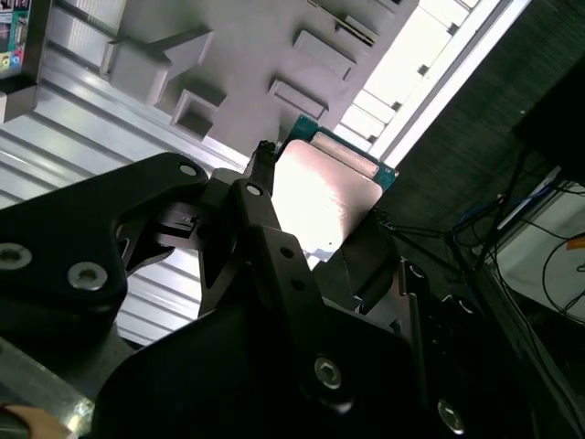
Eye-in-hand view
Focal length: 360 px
> i need the depth for the fixture at (248, 47)
Report lengths in mm. Answer in JSON.
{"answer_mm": 326}
> i need the depth for the cpu at (331, 183)
Report lengths in mm. Answer in JSON.
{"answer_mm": 139}
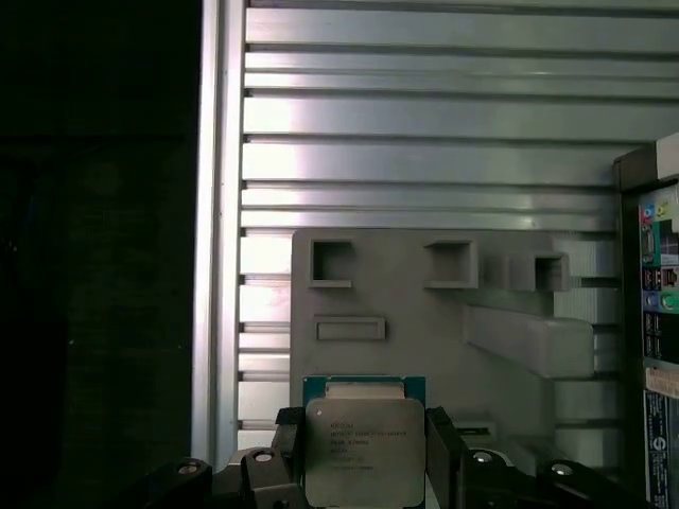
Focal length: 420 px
> i need the depth for the spot at pixel (588, 249)
Report lengths in mm. Answer in JSON.
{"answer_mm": 357}
> i need the depth for the spot at pixel (70, 302)
Report lengths in mm. Answer in JSON.
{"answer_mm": 1164}
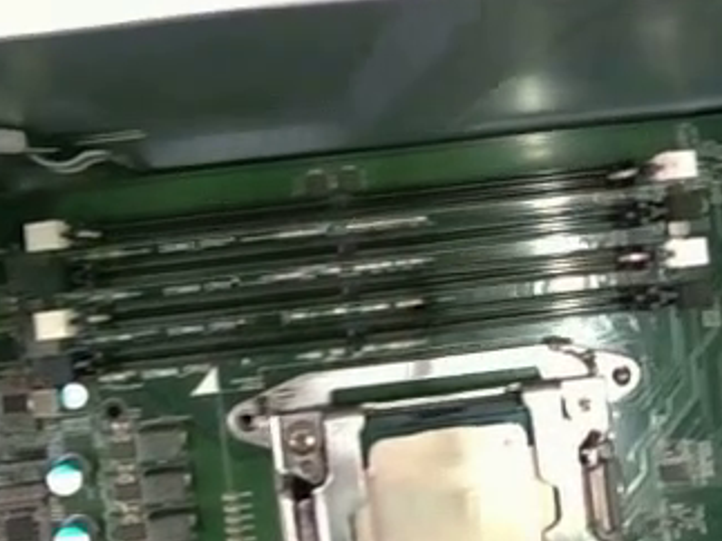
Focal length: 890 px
> i need the depth for the spot at pixel (298, 191)
Report lengths in mm. Answer in JSON.
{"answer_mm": 219}
> i need the depth for the small square silver-topped cpu at (450, 508)
Report lengths in mm. Answer in JSON.
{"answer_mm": 215}
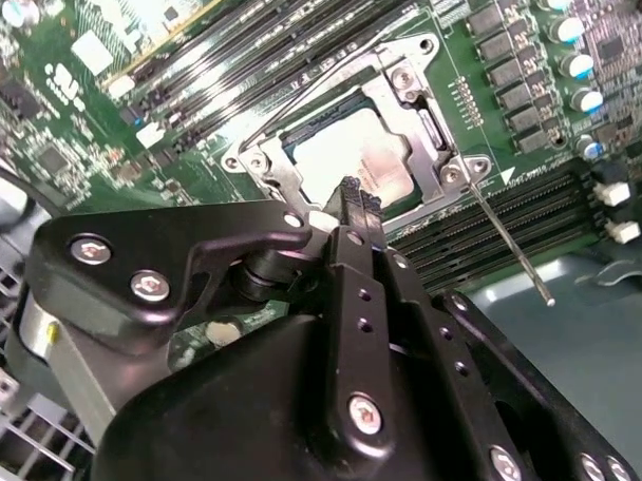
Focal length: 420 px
> i need the depth for the spot at pixel (39, 214)
Report lengths in mm. Answer in JSON.
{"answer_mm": 228}
> i need the depth for the spot at pixel (637, 408)
Report lengths in mm. Answer in JSON.
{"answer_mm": 140}
